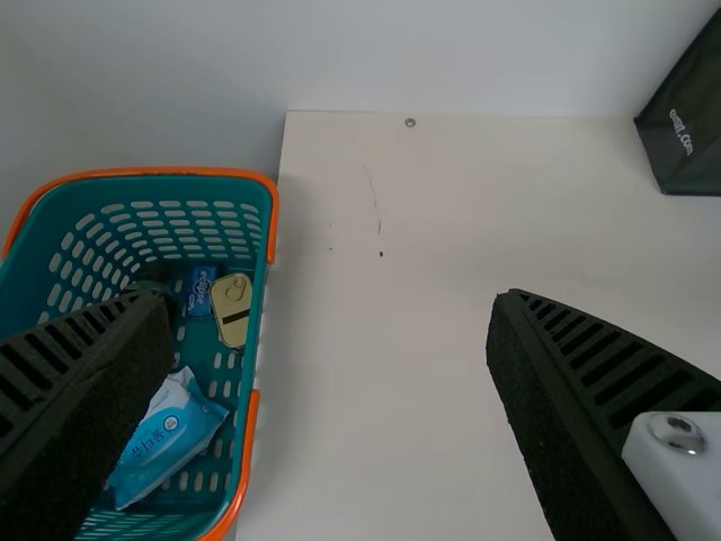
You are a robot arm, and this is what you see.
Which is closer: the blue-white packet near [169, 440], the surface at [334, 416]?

surface at [334, 416]

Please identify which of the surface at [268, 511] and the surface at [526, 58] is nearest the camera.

surface at [268, 511]

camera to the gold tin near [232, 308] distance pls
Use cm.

56.7

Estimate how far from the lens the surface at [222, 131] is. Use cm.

63.2

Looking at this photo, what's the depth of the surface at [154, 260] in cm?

62.0

